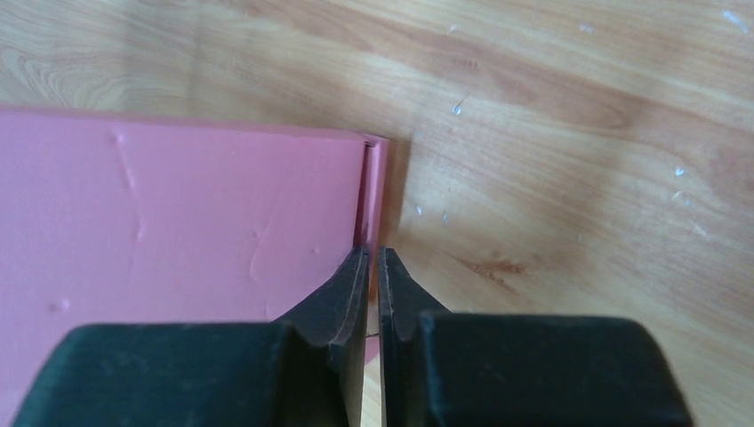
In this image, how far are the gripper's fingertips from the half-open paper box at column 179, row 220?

around 2.6 inches

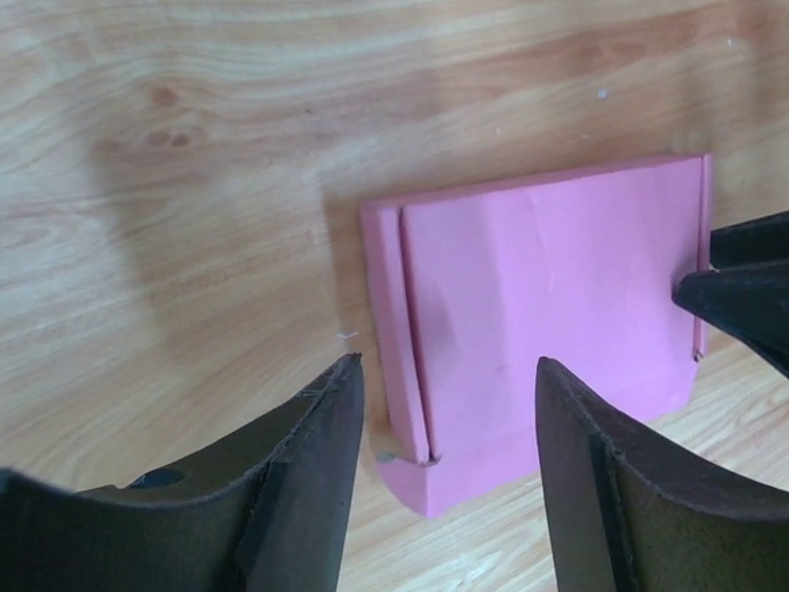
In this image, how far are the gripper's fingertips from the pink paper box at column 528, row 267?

around 1.9 inches

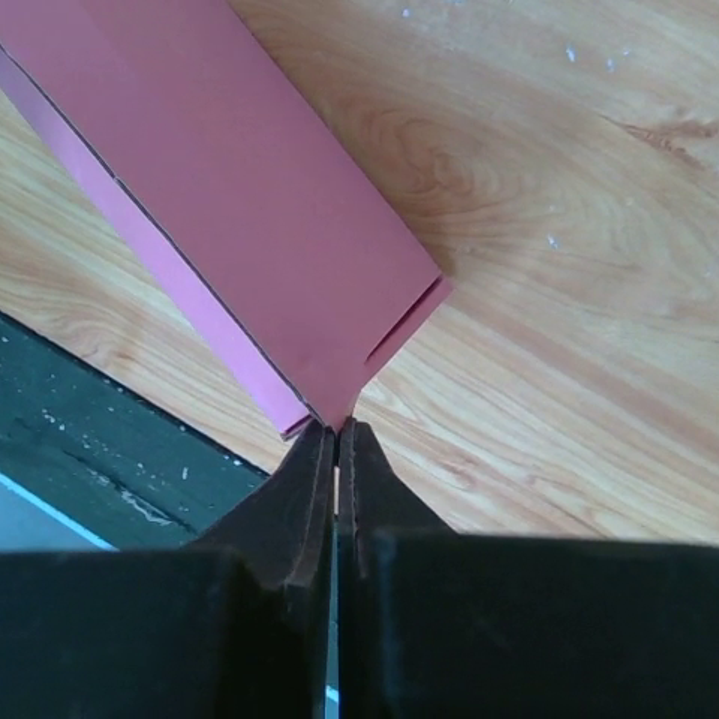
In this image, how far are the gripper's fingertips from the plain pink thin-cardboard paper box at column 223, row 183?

around 2.4 inches

